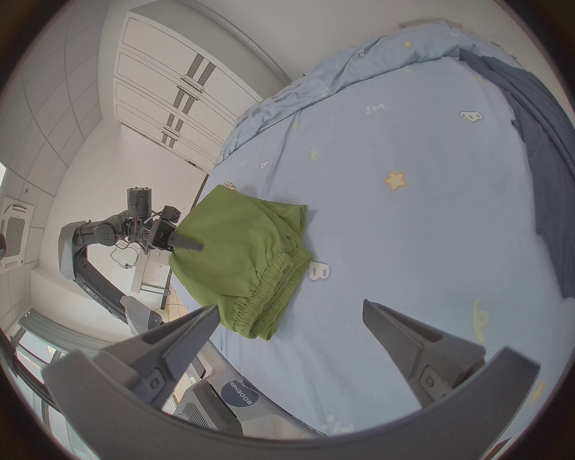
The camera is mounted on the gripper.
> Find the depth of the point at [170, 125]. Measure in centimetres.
about 132.3 centimetres
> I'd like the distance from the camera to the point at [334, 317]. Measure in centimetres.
about 20.6 centimetres
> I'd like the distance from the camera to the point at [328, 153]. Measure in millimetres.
about 342 millimetres
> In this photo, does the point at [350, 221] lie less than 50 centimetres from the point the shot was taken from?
yes
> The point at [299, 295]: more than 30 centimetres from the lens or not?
no
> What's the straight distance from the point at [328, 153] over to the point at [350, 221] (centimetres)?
about 19.3 centimetres
